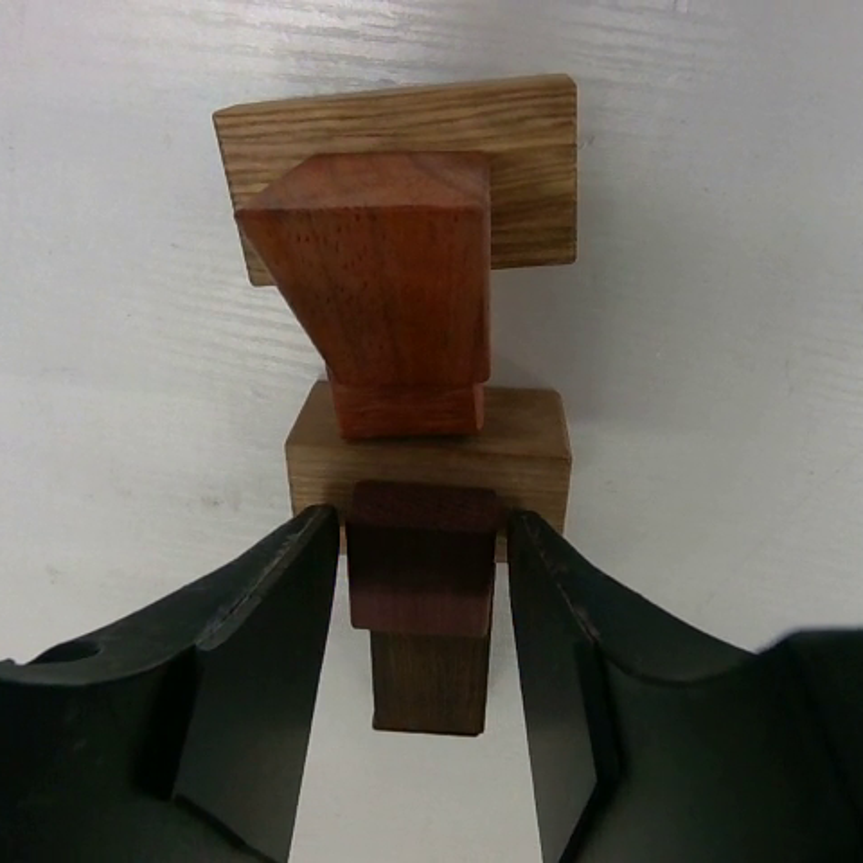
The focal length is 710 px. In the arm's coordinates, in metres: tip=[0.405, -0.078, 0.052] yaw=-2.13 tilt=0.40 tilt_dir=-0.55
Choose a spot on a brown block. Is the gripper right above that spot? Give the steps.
Brown block: at (516, 459)
Going straight down, the gripper lands at: (422, 523)
Error right in the image ≈ 0.020 m
Error up in the image ≈ 0.016 m
Image right, in the arm's axes = (cos(yaw), sin(yaw)) = (cos(-2.13), sin(-2.13)) = (-0.531, -0.848)
Image up, in the arm's axes = (-sin(yaw), cos(yaw)) = (0.848, -0.531)
Move = error right × image right + error up × image up = 0.020 × (-0.531, -0.848) + 0.016 × (0.848, -0.531) = (0.003, -0.025) m
Target = tip + move = (0.405, -0.078) + (0.003, -0.025) = (0.408, -0.103) m
Distance to move = √(0.003² + (-0.025)²) = 0.025 m
Lined up (within 0.02 m)? 0.025 ≥ 0.02, so no
